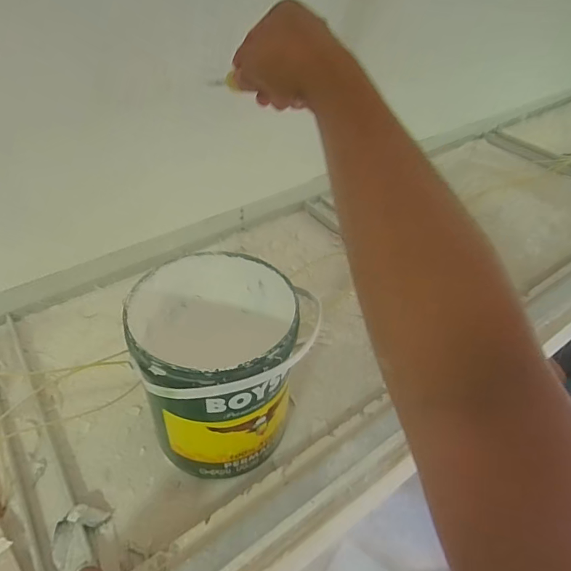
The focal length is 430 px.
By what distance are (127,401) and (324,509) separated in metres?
0.293

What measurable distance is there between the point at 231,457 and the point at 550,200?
97.9 centimetres

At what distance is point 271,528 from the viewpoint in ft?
1.350

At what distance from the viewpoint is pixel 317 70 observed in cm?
30.5

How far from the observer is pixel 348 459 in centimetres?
45.9

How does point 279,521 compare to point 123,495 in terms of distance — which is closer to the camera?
point 279,521

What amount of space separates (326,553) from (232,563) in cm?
228.3

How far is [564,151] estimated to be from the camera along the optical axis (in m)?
1.157

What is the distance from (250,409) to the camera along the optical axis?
0.426 m

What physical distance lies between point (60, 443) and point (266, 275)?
32.7 cm

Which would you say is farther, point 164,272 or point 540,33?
point 540,33

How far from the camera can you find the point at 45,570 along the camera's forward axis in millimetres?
428

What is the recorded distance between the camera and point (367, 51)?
2.884 feet

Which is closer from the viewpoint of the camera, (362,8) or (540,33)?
(362,8)

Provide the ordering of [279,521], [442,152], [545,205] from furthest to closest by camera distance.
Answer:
[442,152] > [545,205] > [279,521]

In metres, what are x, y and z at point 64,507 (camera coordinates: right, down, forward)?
(-0.242, 0.243, 0.475)

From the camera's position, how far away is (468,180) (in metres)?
1.072

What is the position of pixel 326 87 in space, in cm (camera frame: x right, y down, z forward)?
(2.9, -13.8, 30.2)

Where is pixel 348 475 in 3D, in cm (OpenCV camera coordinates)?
(6.5, 19.6, 44.8)

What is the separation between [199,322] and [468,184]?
816 millimetres

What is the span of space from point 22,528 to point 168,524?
148mm

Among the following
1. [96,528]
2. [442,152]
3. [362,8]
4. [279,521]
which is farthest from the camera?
[442,152]

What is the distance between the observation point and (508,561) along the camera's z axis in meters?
0.204
